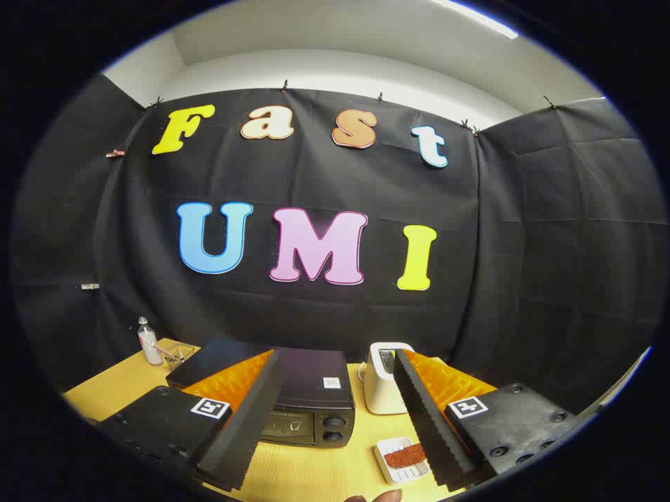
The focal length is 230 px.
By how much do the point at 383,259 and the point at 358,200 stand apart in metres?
0.289

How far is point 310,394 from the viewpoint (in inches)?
12.26

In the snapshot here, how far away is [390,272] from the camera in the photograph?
2.955 ft

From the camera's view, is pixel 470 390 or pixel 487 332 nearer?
pixel 470 390

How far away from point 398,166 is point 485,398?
1.055 metres

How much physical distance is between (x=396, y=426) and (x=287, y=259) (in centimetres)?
72.3

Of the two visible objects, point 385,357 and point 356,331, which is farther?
point 356,331

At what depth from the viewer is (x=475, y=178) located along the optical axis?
1024 mm

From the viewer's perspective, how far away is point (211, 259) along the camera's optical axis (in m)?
0.801

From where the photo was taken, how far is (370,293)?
2.892 ft

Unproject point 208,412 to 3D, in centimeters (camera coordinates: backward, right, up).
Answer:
(-5.4, -4.9, -6.9)

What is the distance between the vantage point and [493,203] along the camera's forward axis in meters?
0.965

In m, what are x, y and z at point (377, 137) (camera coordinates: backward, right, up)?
(-0.948, 0.196, 0.619)

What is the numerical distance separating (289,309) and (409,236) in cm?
59.0

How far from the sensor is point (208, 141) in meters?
0.814

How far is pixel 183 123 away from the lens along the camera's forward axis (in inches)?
30.98
